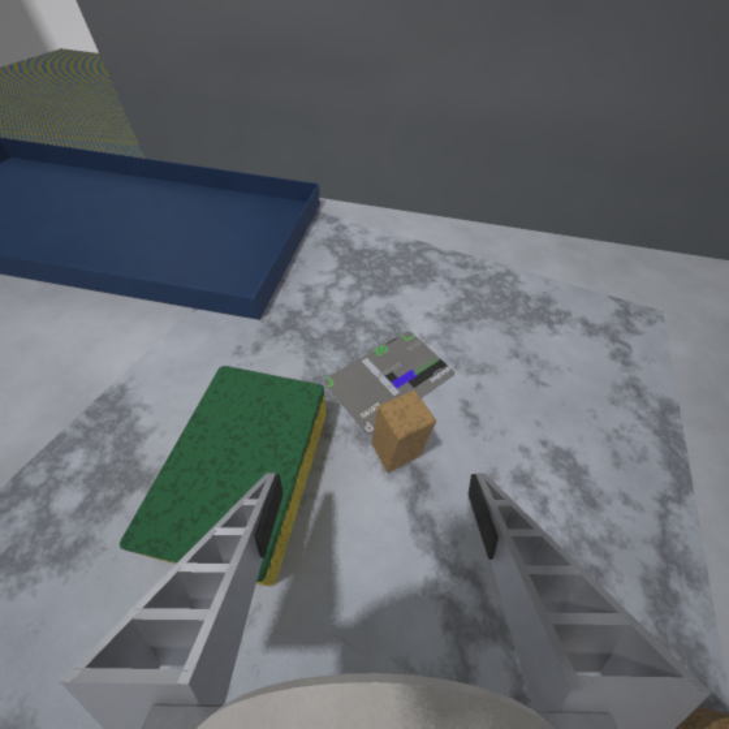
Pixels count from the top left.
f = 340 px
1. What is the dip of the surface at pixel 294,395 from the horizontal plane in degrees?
0
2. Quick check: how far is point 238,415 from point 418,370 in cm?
13.2
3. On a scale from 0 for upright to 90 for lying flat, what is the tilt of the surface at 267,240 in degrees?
90
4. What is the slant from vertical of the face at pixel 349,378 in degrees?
90
